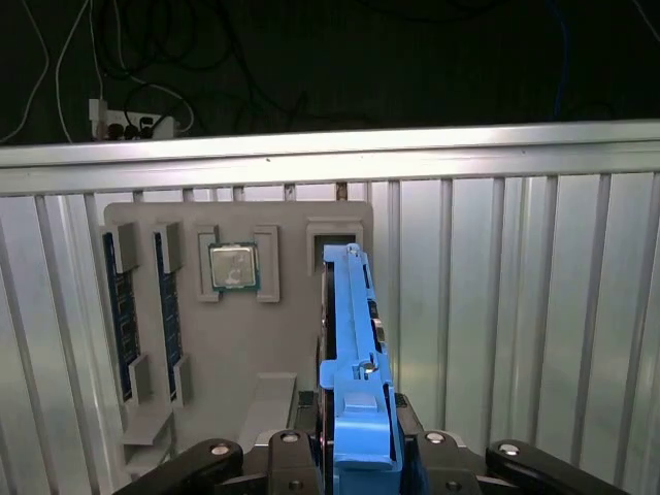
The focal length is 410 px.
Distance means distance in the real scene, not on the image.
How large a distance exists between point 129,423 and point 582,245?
39.1 centimetres

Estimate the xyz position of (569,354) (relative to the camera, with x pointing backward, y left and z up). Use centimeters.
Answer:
(-33.8, -20.1, -8.5)

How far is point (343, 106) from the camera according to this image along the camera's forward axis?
110.3 centimetres

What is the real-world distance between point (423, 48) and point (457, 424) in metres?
1.000

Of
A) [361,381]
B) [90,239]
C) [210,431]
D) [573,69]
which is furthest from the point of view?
[573,69]

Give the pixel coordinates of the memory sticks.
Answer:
(122, 308)

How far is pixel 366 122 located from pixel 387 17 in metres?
0.269

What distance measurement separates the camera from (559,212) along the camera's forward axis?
0.312m

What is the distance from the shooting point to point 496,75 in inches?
42.47

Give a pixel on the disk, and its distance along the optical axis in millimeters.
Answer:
(351,329), 162 millimeters

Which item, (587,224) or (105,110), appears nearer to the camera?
(587,224)

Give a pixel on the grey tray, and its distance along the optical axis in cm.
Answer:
[269, 350], 33.3 cm

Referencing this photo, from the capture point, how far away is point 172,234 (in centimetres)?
30.1

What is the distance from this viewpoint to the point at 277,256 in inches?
12.08

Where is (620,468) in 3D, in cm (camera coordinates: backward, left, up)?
(-36.1, -26.0, -19.3)

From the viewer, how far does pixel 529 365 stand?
34.1 cm

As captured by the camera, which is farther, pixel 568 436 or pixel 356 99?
pixel 356 99

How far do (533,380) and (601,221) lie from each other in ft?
0.464

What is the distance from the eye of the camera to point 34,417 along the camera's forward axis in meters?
0.362

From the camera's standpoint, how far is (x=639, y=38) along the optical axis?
41.26 inches

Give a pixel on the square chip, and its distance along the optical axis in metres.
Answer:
(234, 267), 0.306 metres
